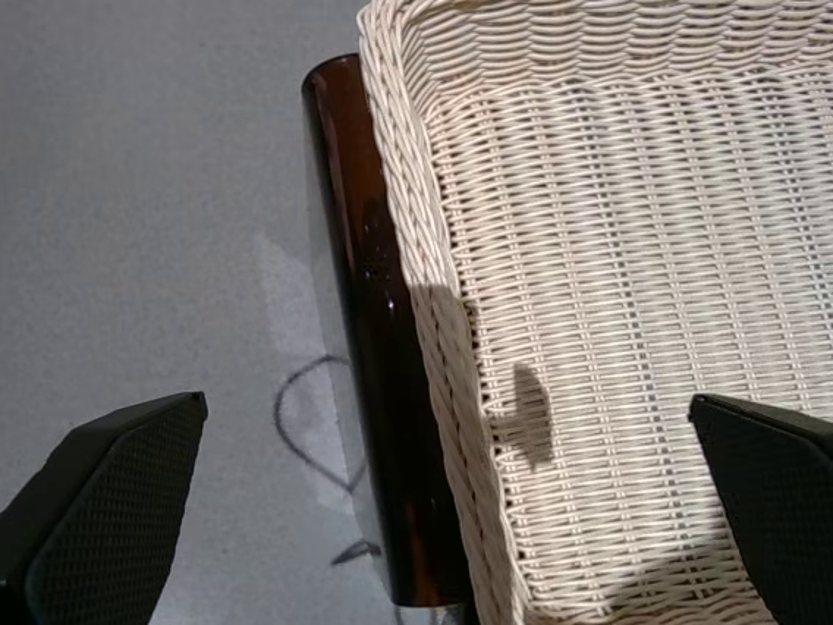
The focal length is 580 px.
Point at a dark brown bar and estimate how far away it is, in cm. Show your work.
Pixel: (380, 367)
Edge pixels: (338, 58), (433, 607)
Apparent size = √((433 − 338)² + (607 − 58)²) = 557 px
Physical size ≈ 26.9 cm
Depth = focal length × physical size ÷ apparent size = 580 × 26.9 ÷ 557 = 28.0 cm
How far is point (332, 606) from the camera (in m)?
0.617
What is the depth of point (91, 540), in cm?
7.3
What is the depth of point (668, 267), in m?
0.285
